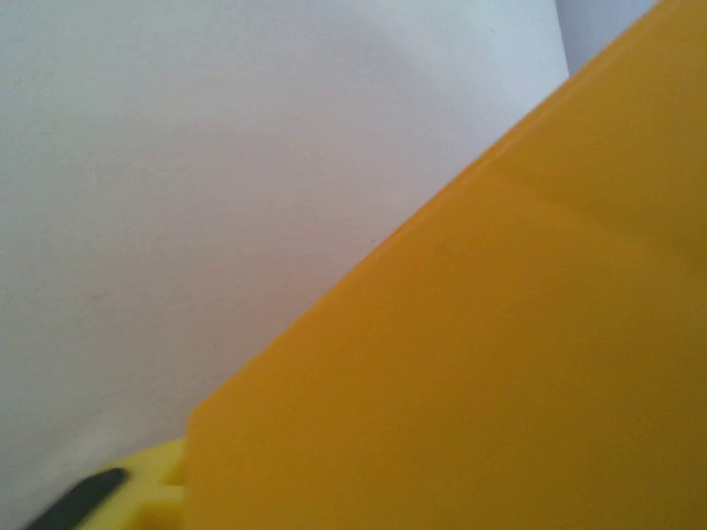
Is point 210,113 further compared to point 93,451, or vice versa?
point 210,113

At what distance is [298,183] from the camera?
160 mm

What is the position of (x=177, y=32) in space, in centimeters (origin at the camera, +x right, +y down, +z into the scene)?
(-5.2, -7.0, 12.9)

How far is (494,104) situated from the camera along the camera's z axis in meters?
0.342

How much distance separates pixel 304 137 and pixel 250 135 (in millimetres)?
27

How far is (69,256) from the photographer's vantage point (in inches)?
3.90

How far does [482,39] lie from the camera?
34.4 cm

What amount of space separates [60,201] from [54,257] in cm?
1.3

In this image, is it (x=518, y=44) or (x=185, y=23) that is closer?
(x=185, y=23)

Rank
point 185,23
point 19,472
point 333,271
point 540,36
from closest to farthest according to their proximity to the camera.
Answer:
point 19,472 → point 185,23 → point 333,271 → point 540,36

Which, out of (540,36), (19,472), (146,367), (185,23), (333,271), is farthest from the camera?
(540,36)

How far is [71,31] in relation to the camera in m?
0.106

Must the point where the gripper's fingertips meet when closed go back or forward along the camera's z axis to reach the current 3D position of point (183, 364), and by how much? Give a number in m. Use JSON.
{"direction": "forward", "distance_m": 0.023}

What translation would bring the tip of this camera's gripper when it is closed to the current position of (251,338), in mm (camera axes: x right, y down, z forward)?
(-32, -12, 41)

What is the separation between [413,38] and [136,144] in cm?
19.4

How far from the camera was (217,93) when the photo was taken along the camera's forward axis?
13.8cm

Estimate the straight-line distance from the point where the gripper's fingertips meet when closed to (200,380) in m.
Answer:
0.051

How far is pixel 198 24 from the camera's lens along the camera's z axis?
136 millimetres

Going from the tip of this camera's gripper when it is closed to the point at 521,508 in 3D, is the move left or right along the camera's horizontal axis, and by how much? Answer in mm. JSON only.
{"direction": "right", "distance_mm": 16}

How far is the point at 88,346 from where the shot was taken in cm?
9.9

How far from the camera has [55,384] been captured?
0.093 m

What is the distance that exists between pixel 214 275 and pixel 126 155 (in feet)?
0.131

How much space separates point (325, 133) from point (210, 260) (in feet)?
0.257

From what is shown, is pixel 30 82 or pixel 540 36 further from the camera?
pixel 540 36

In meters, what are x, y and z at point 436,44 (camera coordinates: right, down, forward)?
(0.056, -0.141, 0.275)

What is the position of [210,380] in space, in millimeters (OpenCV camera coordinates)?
(-39, 32, 122)

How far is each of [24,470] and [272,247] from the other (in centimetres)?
8.6
